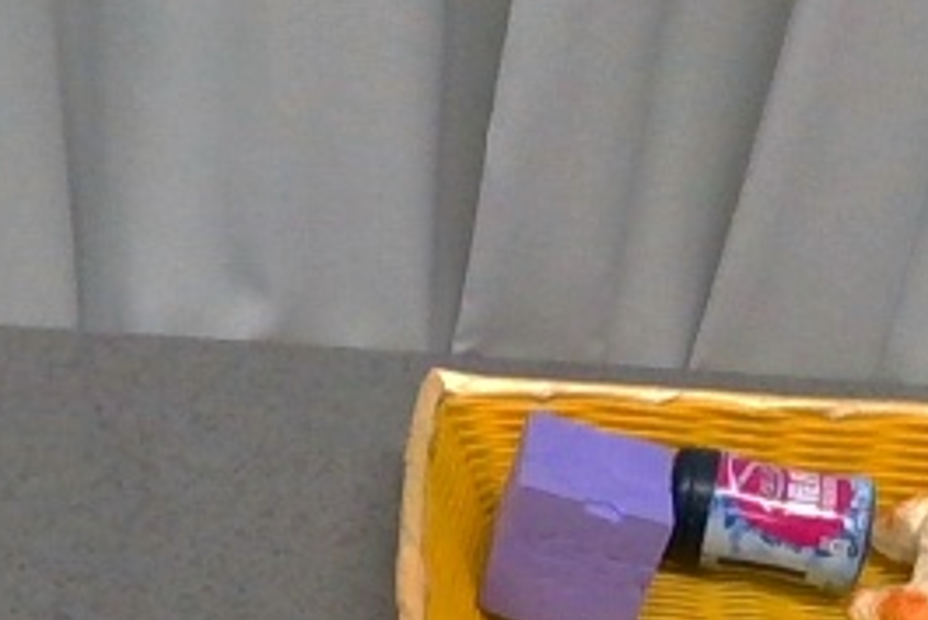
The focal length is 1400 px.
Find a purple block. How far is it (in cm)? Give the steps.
Location: (583, 523)
Edges: (498, 508), (660, 552)
Apparent span = sqrt((660 - 498)**2 + (552 - 508)**2) = 168 px
True span ~ 6.1 cm
Depth = focal length * true span / apparent span = 1400 * 6.1 / 168 = 50.8 cm
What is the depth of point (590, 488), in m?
0.512
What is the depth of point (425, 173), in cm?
69.2
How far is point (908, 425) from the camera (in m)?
0.603
